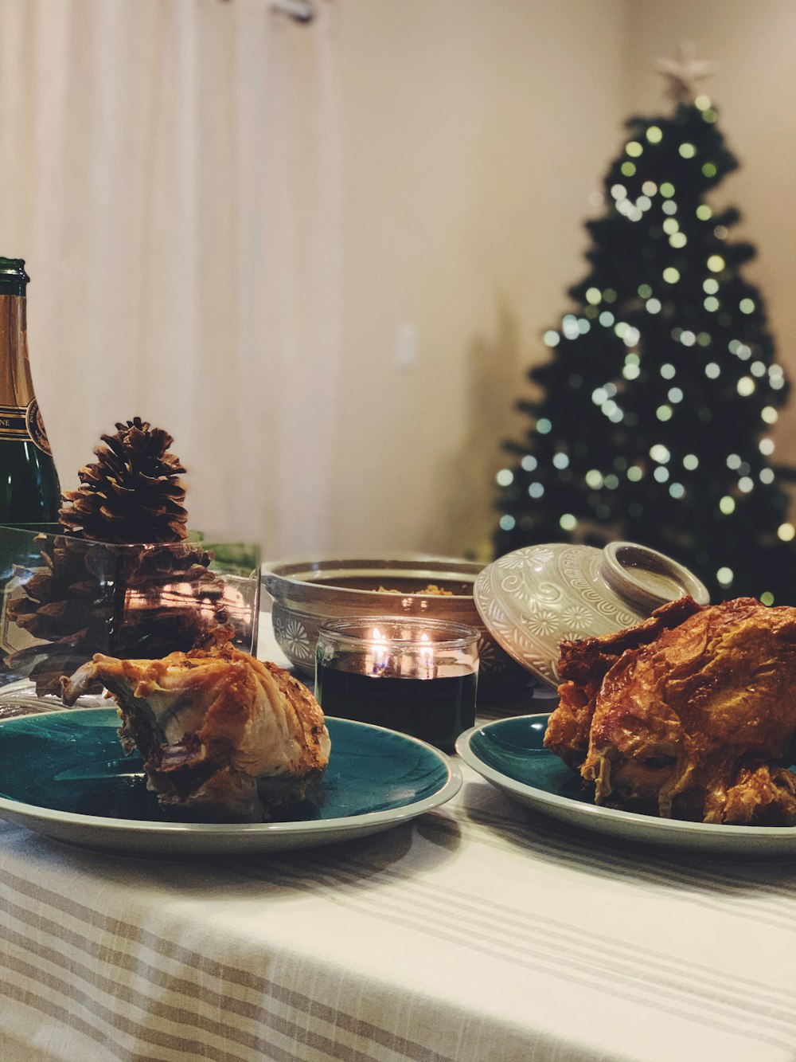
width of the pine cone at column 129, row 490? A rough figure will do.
9 cm.
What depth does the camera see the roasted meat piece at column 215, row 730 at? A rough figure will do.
92 cm.
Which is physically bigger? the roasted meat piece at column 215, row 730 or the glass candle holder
The roasted meat piece.
